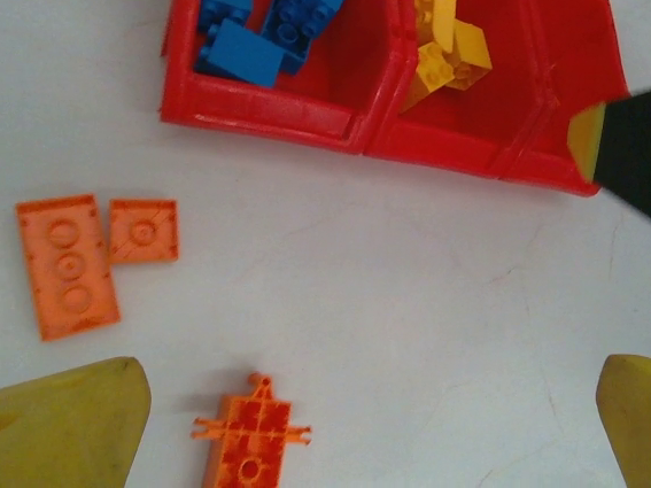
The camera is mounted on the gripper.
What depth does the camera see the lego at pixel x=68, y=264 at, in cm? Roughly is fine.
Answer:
It's 21 cm away.
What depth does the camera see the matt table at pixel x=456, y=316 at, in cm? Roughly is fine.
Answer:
It's 33 cm away.
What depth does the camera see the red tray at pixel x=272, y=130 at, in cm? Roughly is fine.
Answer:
It's 26 cm away.
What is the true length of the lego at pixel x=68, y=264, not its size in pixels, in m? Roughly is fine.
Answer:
Around 0.06 m long.
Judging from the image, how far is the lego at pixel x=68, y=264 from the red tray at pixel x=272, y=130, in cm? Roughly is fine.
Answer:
Approximately 12 cm.
